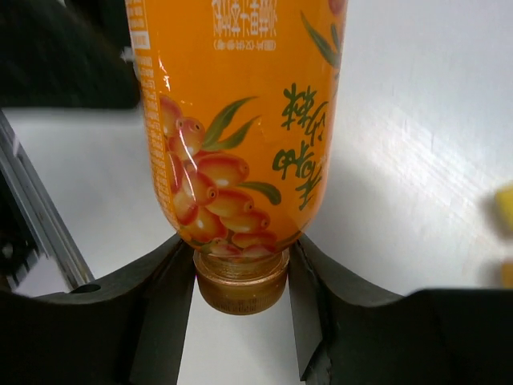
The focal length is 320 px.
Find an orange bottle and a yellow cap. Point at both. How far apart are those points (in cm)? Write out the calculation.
Orange bottle: at (239, 74), depth ≈ 7.5 cm
Yellow cap: at (237, 294), depth ≈ 11.9 cm
Gap in the image plane ≈ 6.6 cm
Depth gap = 11.9 - 7.5 = 4.4 cm
Distance = √(gap in the image plane² + depth gap²) = √(6.6² + 4.4²) = 7.9 cm
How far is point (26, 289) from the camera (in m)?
0.414
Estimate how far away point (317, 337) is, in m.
0.074
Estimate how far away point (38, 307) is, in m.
0.042
